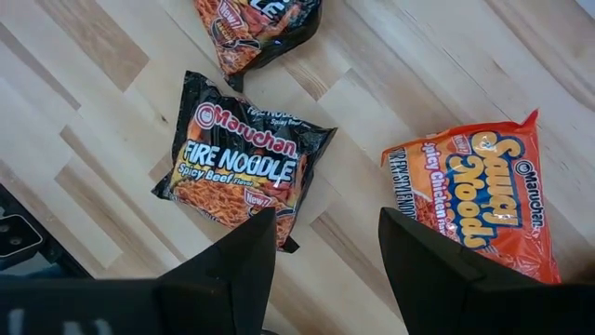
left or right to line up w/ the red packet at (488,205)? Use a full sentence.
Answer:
Relative to the end effector, the red packet at (488,205) falls on the right.
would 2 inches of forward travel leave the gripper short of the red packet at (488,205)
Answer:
Yes.
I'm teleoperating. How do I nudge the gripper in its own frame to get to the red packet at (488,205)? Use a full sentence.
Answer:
In the end effector's own frame, reaching the red packet at (488,205) takes a move of 5.1 inches to the right, 1.8 inches down and 4.1 inches forward.
